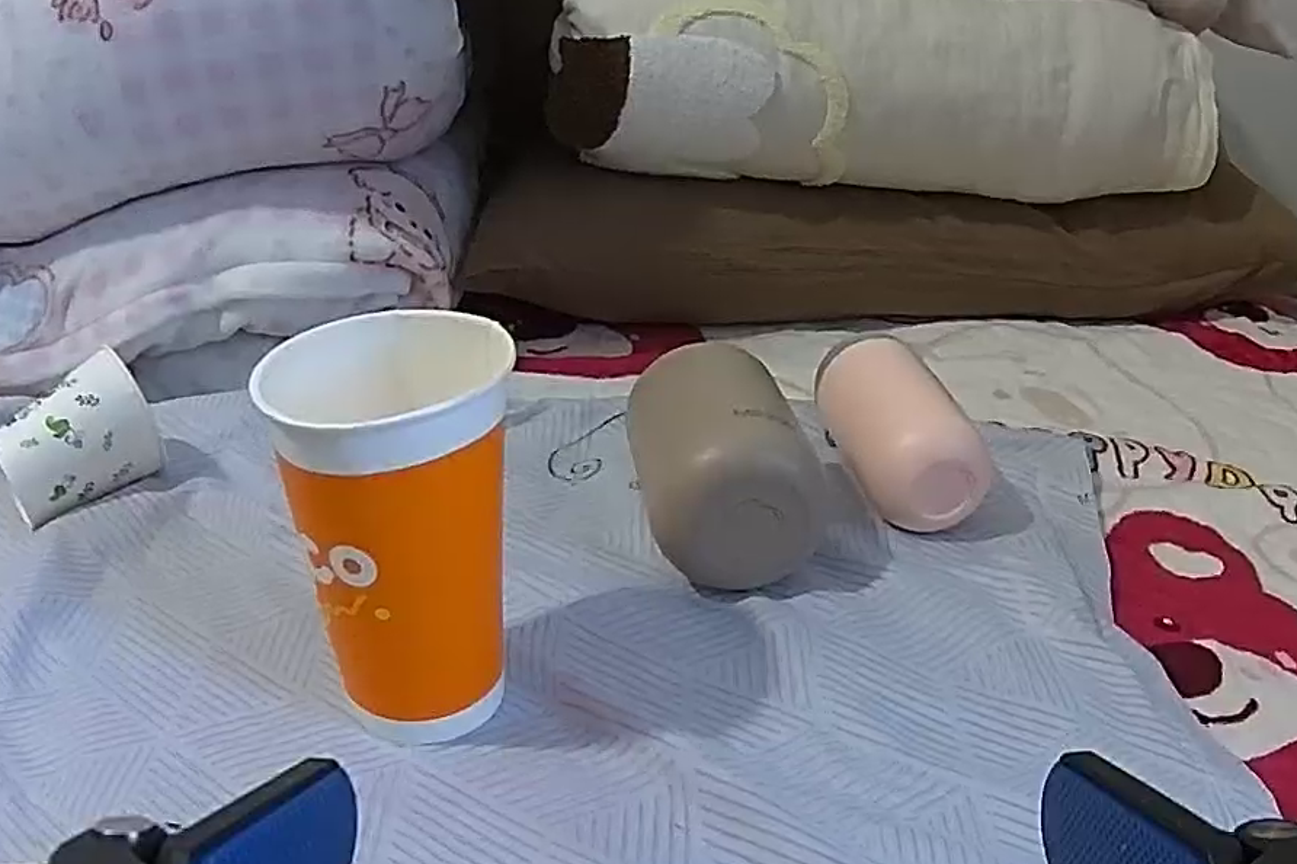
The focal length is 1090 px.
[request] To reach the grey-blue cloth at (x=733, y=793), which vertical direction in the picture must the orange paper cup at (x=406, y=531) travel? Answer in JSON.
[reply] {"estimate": "down"}
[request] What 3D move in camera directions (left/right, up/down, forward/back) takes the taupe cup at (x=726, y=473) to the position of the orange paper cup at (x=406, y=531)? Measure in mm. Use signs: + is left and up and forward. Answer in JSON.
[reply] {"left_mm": 99, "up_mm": -22, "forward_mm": -106}
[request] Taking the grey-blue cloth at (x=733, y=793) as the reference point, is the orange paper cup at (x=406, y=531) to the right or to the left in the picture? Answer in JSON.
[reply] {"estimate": "left"}
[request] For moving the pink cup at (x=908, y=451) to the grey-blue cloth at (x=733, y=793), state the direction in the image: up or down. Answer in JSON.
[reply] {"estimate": "down"}
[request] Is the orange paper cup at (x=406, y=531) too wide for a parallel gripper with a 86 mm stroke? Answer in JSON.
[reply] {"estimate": false}
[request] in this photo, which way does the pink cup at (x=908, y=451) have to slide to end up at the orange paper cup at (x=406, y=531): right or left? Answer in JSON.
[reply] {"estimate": "left"}
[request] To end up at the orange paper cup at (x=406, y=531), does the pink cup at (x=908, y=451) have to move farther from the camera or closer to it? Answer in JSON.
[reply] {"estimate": "closer"}
